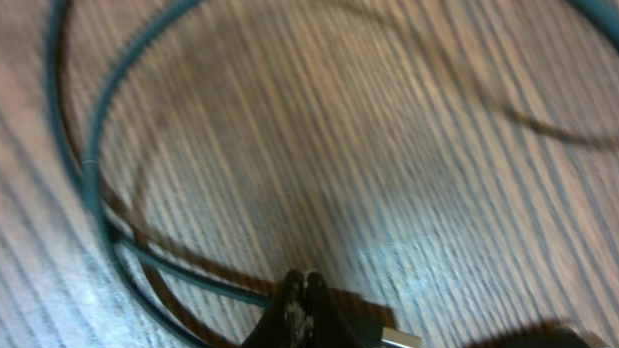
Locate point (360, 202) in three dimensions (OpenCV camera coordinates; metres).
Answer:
(0.018, 0.010, 0.113)

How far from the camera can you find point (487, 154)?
11.6cm

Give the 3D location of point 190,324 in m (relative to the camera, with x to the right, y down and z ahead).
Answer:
(-0.040, 0.051, 0.108)

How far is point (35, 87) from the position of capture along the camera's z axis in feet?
0.349

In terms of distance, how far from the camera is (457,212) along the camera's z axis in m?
0.115

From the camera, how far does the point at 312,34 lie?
0.113 metres

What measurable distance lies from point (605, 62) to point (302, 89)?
0.112 m

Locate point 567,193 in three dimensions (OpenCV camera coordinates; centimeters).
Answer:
(9.4, 0.7, 11.8)

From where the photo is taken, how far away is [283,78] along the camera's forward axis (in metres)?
0.112

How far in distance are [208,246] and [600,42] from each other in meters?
0.159

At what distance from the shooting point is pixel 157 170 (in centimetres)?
10.9

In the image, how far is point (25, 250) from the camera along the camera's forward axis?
0.105 metres

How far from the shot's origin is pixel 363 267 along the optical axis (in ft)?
0.369

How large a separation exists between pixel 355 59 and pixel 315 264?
2.85 inches

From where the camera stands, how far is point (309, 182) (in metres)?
0.112

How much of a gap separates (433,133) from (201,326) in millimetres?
104

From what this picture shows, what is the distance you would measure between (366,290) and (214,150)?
71 mm
